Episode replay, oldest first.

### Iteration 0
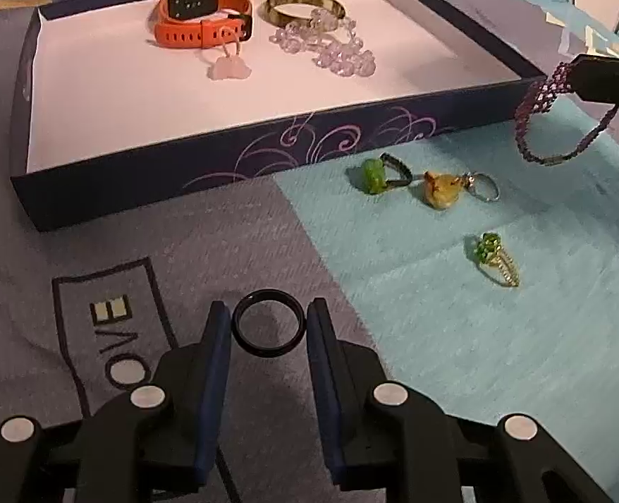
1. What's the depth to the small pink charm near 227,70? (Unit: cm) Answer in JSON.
{"result_cm": 22.7}

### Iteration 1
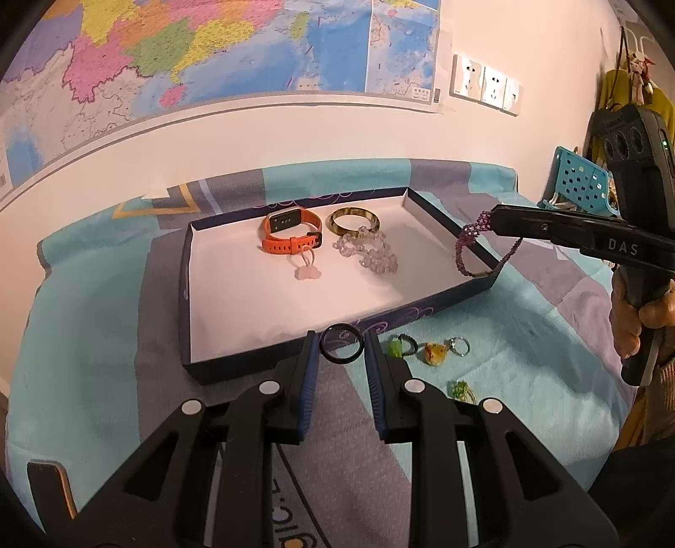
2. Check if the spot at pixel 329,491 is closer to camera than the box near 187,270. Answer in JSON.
{"result": true}
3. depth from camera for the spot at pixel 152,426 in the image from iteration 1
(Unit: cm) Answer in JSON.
{"result_cm": 12.3}

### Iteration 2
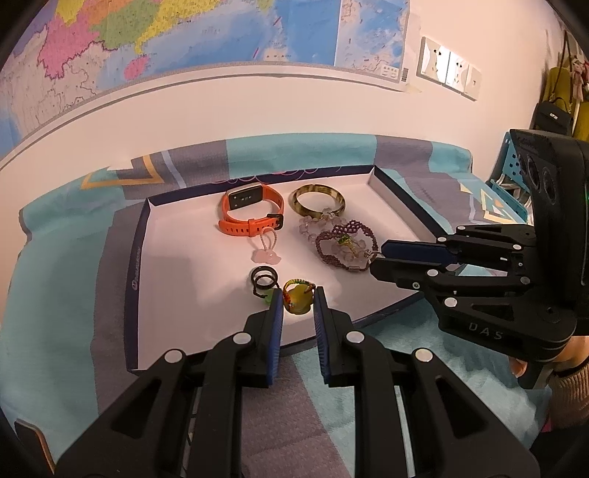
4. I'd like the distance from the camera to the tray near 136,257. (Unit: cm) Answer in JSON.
{"result_cm": 15.9}

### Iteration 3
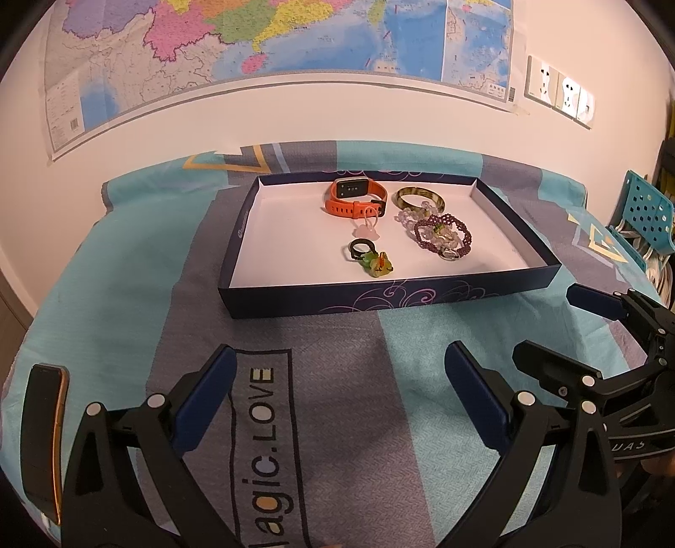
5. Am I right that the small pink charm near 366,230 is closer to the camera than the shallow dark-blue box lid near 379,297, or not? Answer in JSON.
{"result": false}
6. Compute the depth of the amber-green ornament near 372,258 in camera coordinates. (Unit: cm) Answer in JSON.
{"result_cm": 21.3}
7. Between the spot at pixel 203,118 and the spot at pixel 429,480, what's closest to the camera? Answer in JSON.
{"result": "spot at pixel 429,480"}
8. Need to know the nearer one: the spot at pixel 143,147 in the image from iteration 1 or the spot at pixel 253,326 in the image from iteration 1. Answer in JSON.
{"result": "spot at pixel 253,326 in the image from iteration 1"}
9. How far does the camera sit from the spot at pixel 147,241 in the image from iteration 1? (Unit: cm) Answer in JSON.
{"result_cm": 27.5}
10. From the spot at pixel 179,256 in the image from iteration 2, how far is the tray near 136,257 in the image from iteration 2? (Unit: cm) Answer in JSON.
{"result_cm": 4.3}
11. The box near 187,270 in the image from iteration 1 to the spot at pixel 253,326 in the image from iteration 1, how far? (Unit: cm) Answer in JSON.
{"result_cm": 8.8}
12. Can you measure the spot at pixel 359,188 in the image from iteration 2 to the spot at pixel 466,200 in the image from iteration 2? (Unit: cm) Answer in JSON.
{"result_cm": 21.9}
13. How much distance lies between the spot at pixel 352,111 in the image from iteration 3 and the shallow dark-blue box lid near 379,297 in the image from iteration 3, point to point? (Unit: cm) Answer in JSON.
{"result_cm": 29.7}
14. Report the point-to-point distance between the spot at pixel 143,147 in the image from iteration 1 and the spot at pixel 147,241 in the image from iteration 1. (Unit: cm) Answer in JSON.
{"result_cm": 13.4}
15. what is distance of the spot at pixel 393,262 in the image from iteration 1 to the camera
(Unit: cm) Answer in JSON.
{"result_cm": 26.5}
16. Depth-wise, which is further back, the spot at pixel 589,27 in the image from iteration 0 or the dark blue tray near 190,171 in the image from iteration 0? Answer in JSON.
{"result": "spot at pixel 589,27 in the image from iteration 0"}
